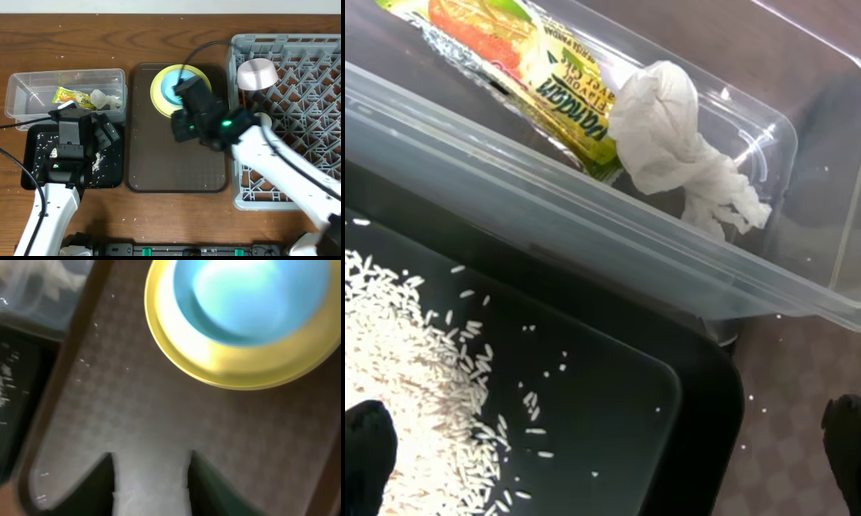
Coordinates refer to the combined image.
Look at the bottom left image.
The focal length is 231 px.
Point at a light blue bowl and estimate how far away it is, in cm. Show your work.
Location: (256, 295)
Opposite edges: (177, 303), (321, 303)
Apparent size = 321 − 177 = 144 px
Real size ≈ 12.9 cm
Distance = focal length × real size ÷ apparent size = 231 × 12.9 ÷ 144 = 20.7 cm
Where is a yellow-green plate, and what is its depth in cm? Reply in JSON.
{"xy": [207, 367], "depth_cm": 22.9}
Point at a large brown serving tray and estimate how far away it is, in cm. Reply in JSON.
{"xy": [242, 423], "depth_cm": 22.5}
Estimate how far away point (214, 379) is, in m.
0.222
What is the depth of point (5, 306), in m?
0.259
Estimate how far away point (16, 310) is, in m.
0.264
